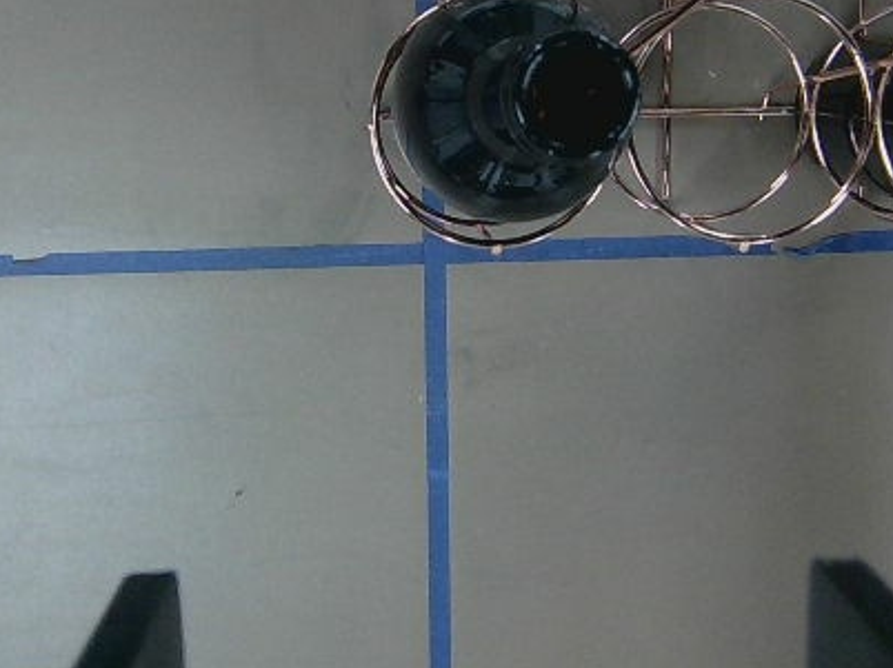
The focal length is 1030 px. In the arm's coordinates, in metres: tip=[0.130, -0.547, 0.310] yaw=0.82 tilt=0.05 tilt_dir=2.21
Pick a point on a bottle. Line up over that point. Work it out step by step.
Bottle: at (512, 85)
Going straight down, the gripper lands at: (434, 310)
Offset right in the image ~ 0.010 m
Offset up in the image ~ 0.082 m
Image right, in the arm's axes = (cos(yaw), sin(yaw)) = (cos(0.82), sin(0.82)) = (0.682, 0.731)
Image up, in the arm's axes = (-sin(yaw), cos(yaw)) = (-0.731, 0.682)
Move = offset right * image right + offset up * image up = 0.010 * (0.682, 0.731) + 0.082 * (-0.731, 0.682) = (-0.053, 0.063) m
New position = tip + move = (0.130, -0.547) + (-0.053, 0.063) = (0.077, -0.484) m
Distance to move = sqrt((-0.053)**2 + 0.063**2) = 0.082 m
Lined up before moving (within 0.02 m)? 0.082 >= 0.02, so no
